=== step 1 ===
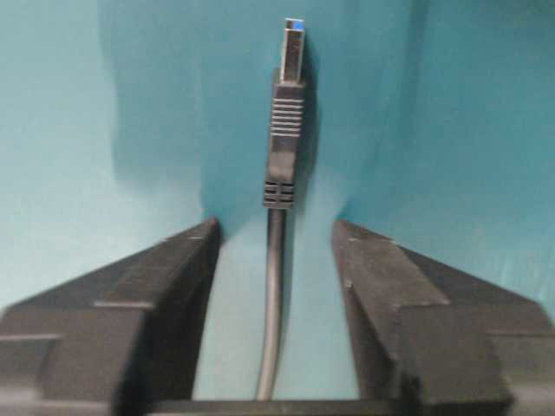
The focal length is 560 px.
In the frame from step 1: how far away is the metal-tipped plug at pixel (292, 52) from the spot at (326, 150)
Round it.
approximately 3 cm
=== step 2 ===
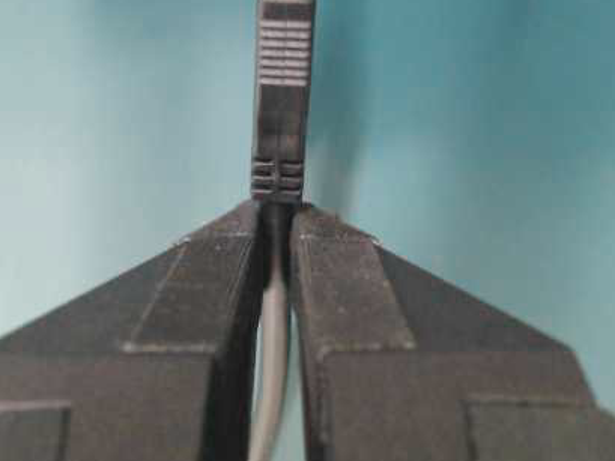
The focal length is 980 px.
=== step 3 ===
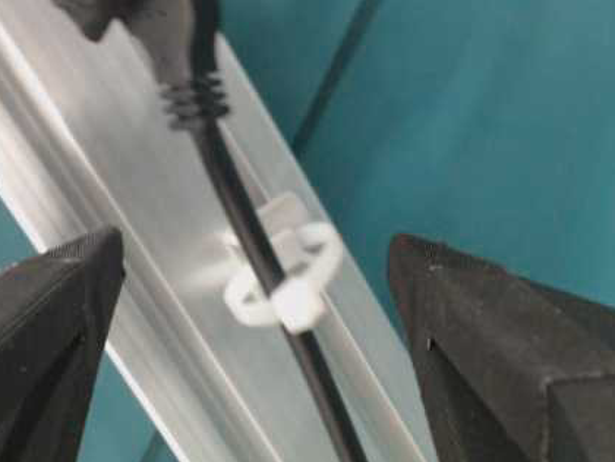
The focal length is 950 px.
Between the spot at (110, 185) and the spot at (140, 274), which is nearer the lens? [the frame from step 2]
the spot at (140, 274)
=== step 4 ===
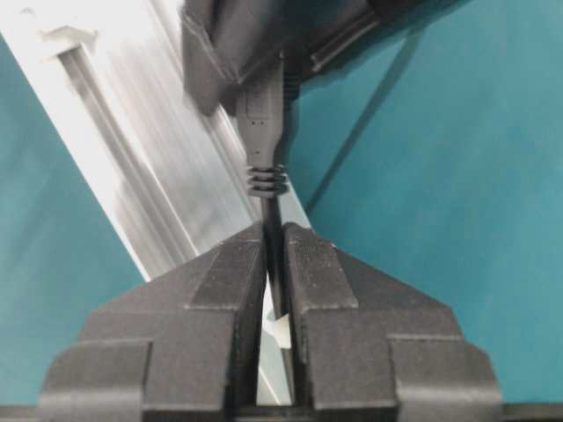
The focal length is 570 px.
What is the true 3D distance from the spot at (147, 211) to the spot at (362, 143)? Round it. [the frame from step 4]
approximately 10 cm
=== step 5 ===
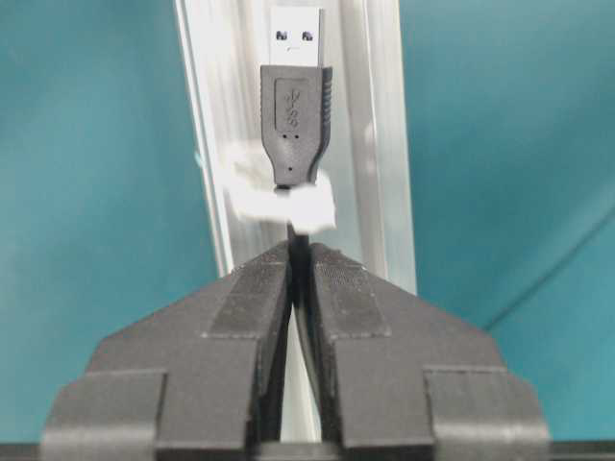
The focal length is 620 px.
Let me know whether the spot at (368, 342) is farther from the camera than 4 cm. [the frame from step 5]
yes
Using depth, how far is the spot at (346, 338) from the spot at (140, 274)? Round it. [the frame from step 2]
approximately 3 cm
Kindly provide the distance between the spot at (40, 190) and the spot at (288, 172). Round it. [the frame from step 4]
approximately 9 cm
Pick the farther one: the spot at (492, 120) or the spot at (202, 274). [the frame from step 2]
the spot at (492, 120)
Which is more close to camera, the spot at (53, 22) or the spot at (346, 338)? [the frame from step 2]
the spot at (346, 338)
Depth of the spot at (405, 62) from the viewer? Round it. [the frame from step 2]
approximately 18 cm
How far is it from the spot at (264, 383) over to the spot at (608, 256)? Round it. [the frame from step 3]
approximately 12 cm
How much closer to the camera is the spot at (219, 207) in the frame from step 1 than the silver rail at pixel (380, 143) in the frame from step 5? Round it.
3 cm
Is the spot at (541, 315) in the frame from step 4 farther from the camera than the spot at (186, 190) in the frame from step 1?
yes
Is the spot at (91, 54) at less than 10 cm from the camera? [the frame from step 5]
no
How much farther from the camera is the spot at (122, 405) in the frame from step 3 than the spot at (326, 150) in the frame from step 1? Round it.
9 cm
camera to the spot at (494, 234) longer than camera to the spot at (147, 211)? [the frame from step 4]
yes
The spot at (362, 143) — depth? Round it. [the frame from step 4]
approximately 24 cm
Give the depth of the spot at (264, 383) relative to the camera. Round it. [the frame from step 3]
approximately 23 cm
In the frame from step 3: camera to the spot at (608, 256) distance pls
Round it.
approximately 29 cm
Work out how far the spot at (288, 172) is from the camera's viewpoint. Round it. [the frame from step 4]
approximately 23 cm
